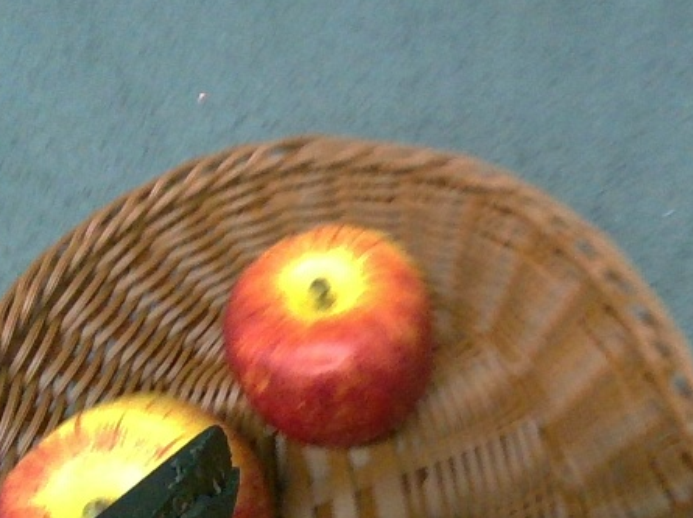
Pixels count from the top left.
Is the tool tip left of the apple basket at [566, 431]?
yep
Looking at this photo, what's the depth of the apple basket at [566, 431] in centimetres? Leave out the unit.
22.9
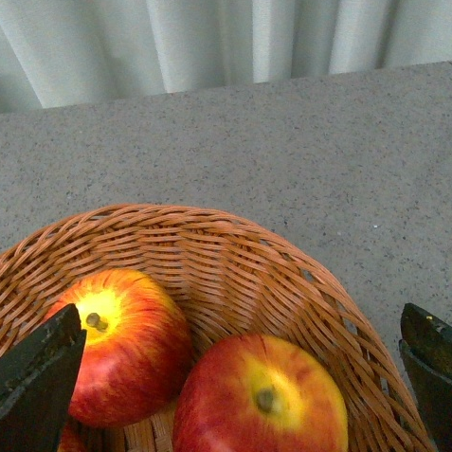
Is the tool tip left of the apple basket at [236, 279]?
yep
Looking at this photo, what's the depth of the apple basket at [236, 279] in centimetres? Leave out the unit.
21.5
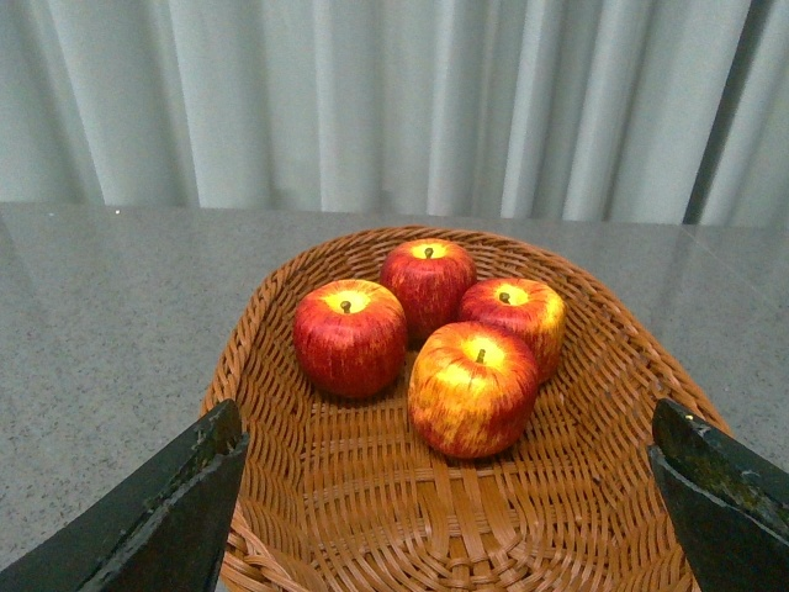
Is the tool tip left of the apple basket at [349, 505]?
nope
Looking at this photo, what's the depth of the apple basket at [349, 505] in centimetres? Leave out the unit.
24.5
